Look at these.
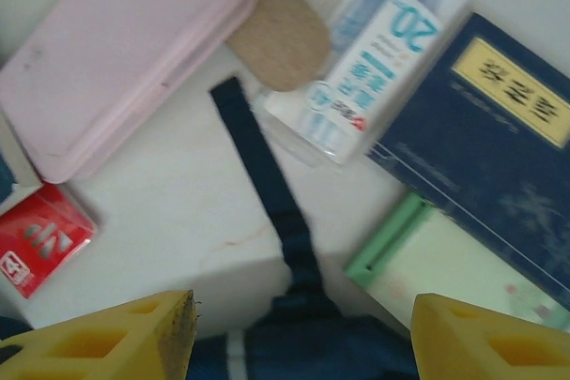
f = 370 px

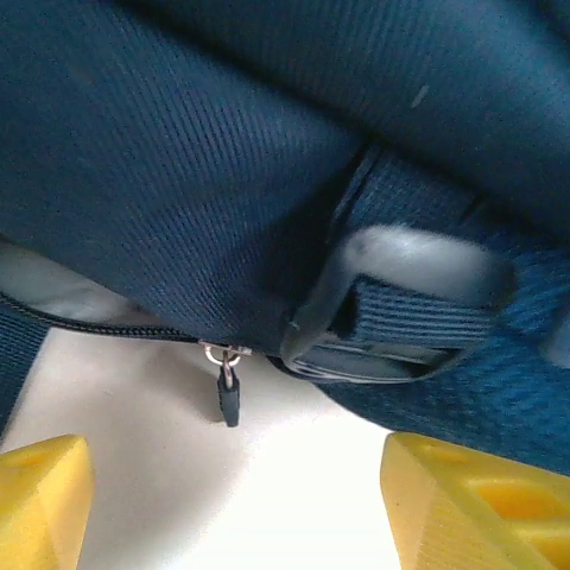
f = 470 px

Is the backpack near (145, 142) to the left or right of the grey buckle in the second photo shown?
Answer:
left
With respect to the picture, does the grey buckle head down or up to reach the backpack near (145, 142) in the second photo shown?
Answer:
up
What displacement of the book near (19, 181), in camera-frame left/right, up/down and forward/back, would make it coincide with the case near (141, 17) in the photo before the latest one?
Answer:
3.4 inches to the right, then 4.1 inches up, then 0.5 inches back
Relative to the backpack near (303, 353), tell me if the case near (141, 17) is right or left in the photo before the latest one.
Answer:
left
